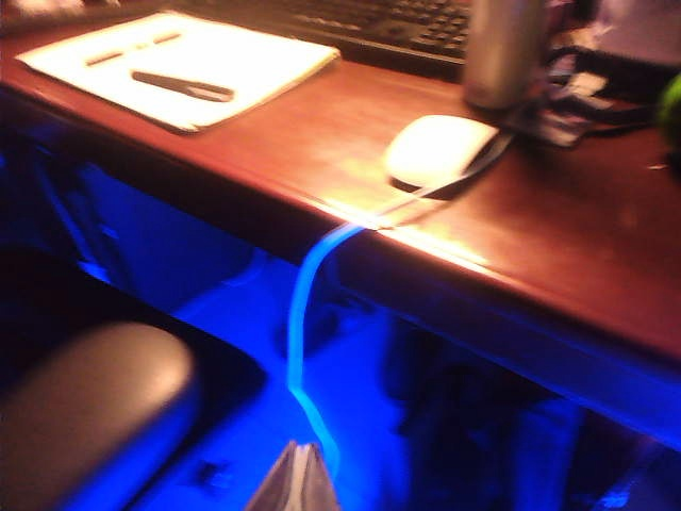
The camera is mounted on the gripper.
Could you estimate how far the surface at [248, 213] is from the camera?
approximately 0.385 meters
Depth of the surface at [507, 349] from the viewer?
approximately 0.300 meters
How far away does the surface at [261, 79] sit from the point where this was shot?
approximately 0.506 meters
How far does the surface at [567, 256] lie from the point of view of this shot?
approximately 0.296 meters
